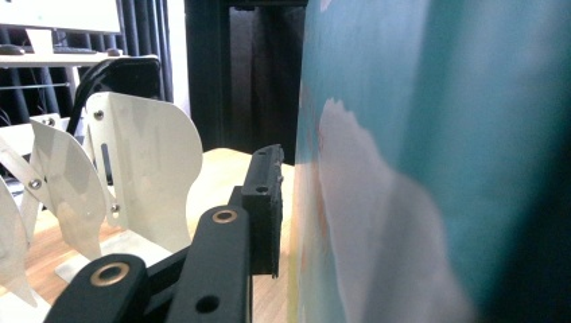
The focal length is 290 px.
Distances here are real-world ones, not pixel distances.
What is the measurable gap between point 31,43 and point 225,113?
0.833m

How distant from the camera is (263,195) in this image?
7.7cm

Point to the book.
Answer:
[430, 162]

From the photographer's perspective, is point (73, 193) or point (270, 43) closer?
point (73, 193)

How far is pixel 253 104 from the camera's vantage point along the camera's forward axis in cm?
162.8

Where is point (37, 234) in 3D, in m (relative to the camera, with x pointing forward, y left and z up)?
(0.350, 0.300, -0.088)

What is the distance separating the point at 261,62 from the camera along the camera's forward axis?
1.522 m

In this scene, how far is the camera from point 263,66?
59.95 inches

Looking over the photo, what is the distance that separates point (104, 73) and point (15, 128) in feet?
3.715

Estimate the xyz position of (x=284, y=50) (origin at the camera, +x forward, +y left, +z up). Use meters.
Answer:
(1.423, 0.004, 0.544)

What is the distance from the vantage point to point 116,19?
1526 millimetres

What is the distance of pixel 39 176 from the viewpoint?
0.276 metres

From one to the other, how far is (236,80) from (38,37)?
826 mm

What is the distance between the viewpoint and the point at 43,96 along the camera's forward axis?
1636 millimetres

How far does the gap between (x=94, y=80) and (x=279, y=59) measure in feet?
2.883

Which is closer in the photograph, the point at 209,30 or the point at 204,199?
the point at 204,199

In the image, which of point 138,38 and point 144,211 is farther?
point 138,38

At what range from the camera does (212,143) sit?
5.235 ft
